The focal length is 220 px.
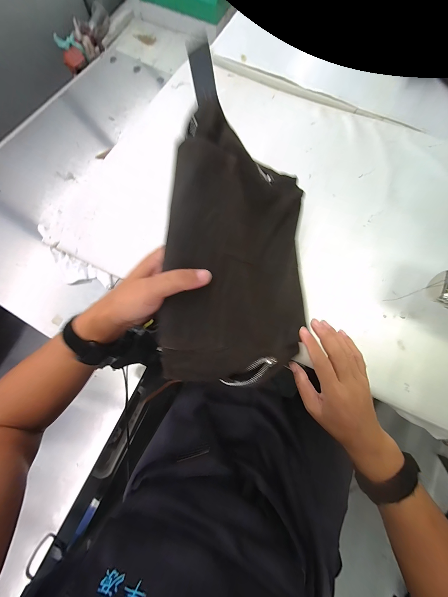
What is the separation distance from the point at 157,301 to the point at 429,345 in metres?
0.467

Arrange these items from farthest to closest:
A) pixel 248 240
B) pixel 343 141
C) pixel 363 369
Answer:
pixel 343 141, pixel 363 369, pixel 248 240

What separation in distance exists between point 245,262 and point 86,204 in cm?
35.8

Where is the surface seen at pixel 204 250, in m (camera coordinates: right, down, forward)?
(-0.021, -0.052, 0.238)

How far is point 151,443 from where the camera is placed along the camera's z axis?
456 millimetres

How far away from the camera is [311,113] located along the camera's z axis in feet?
1.741

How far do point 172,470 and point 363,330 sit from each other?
438 mm

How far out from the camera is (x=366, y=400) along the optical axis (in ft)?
0.938

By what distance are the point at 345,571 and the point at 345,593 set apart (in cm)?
4.1

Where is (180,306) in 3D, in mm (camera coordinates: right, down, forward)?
(-48, 9, 242)

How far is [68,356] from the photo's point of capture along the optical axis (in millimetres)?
252

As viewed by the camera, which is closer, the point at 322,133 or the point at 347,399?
the point at 347,399

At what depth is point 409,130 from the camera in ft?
1.671

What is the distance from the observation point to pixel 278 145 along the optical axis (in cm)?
48.3

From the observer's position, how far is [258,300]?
0.293m

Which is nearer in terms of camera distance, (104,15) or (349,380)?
(349,380)

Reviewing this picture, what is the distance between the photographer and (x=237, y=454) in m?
0.425

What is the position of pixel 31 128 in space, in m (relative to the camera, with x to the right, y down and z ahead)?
(-0.462, -0.409, 0.526)

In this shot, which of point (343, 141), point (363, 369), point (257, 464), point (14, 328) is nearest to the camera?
point (363, 369)

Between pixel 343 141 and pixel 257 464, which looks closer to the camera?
pixel 257 464

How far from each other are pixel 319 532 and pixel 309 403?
0.878 ft

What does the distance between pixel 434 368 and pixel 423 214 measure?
293 millimetres

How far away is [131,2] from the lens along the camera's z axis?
2.597ft
